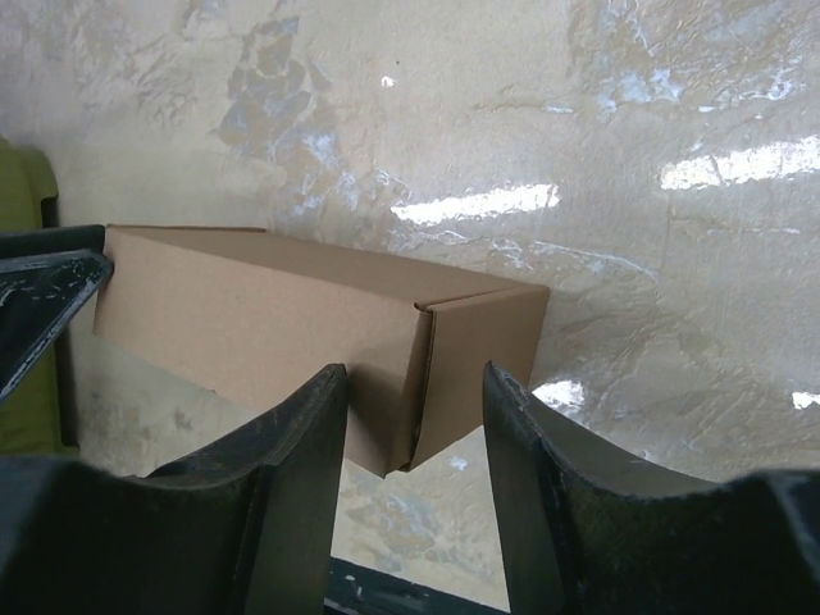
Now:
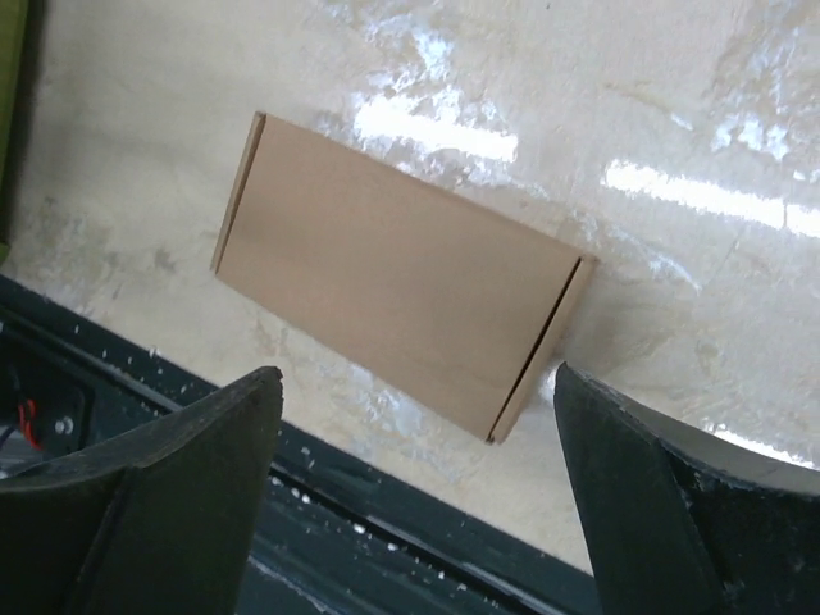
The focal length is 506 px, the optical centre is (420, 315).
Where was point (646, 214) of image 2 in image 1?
[564, 216]
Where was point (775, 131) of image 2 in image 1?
[658, 74]
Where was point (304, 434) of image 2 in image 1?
[342, 562]
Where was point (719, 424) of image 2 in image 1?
[750, 429]
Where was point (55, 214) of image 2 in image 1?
[101, 407]
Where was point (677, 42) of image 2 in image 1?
[522, 37]
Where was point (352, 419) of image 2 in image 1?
[371, 533]
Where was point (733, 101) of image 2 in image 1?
[601, 65]
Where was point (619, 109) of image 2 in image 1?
[495, 124]
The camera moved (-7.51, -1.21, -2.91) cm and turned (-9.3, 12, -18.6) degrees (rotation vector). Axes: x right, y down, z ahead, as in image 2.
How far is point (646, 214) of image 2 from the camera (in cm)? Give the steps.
Same point in image 1: (564, 216)
Lens distortion: small
Corrected for the turn = (564, 216) rotated by (9.3, -12, 18.6) degrees = (496, 170)
Shift in x = 496 - 646 = -150 px
Pixels from centre = 496 - 420 = 76 px
Depth = (focal length * move right - pixels from centre * move ahead) / shift = (506 * (-7.51) - 76 * (-2.91)) / (-150) = (-3800.06 - (-221.16)) / (-150) = -3578.9 / (-150) = 23.9 cm
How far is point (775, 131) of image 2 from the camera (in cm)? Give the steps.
Same point in image 1: (658, 74)
Lens distortion: small
Corrected for the turn = (658, 74) rotated by (9.3, -12, 18.6) degrees = (628, 67)
Shift in x = 628 - 775 = -147 px
Pixels from centre = 628 - 420 = 208 px
Depth = (focal length * move right - pixels from centre * move ahead) / shift = (506 * (-7.51) - 208 * (-2.91)) / (-147) = (-3800.06 - (-605.28)) / (-147) = -3194.78 / (-147) = 21.7 cm
